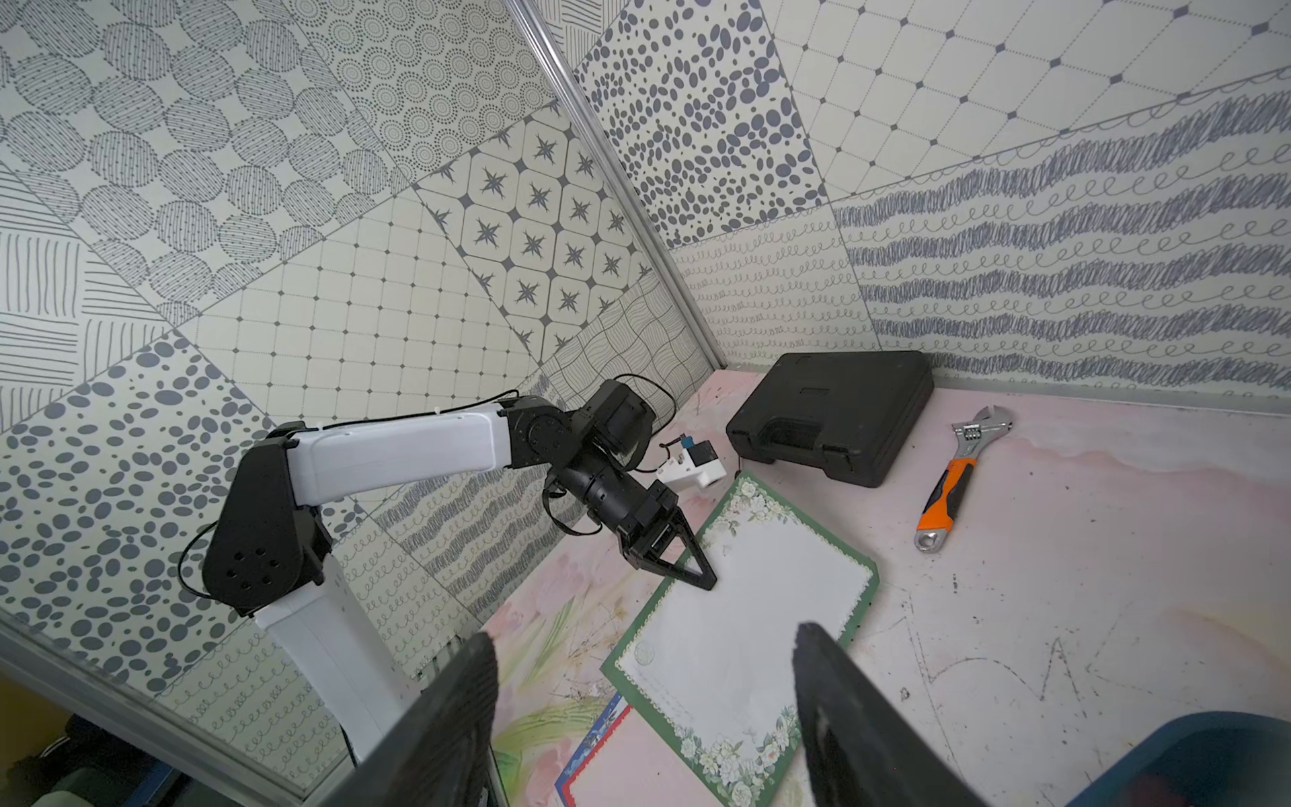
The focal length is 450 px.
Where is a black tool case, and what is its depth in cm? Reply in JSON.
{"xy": [831, 410], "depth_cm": 60.0}
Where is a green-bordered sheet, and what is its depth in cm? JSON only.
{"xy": [701, 660], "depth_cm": 45.8}
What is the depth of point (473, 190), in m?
0.751
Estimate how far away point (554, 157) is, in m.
0.820
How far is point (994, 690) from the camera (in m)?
0.355
